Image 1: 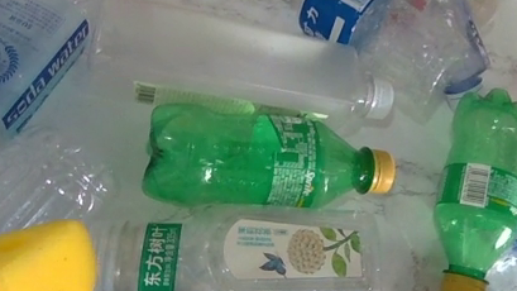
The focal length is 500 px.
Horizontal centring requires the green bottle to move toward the left.
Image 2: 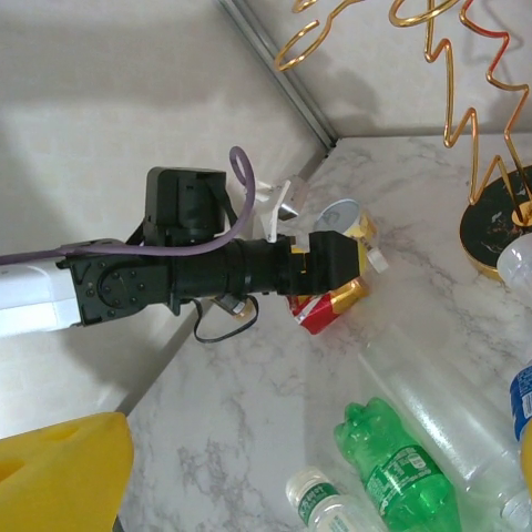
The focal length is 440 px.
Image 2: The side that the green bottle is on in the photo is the right.
